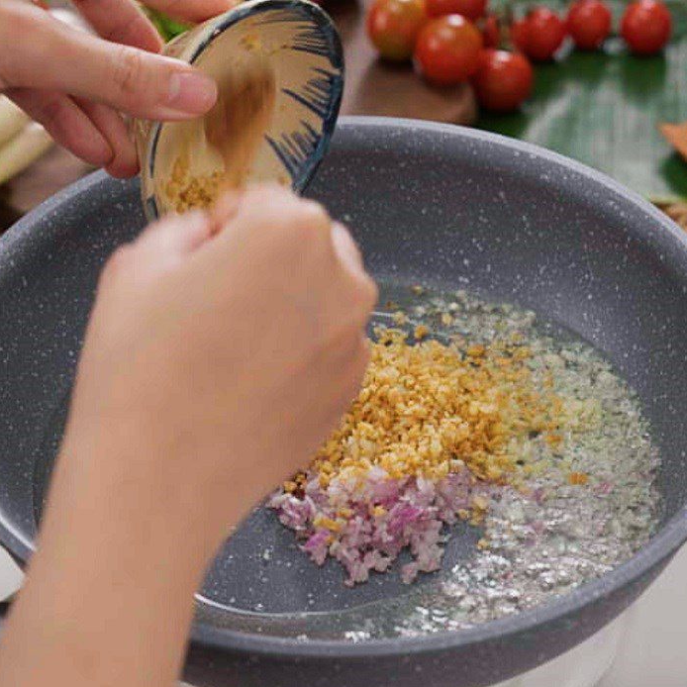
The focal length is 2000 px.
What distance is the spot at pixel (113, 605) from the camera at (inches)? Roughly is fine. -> 14 in
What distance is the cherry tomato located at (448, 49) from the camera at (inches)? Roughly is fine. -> 31 in
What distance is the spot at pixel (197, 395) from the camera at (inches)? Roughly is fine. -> 14 in
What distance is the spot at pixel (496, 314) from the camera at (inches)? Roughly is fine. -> 23 in
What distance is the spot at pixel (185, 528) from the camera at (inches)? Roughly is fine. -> 14 in
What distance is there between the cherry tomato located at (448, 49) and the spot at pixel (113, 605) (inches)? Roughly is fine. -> 18 in
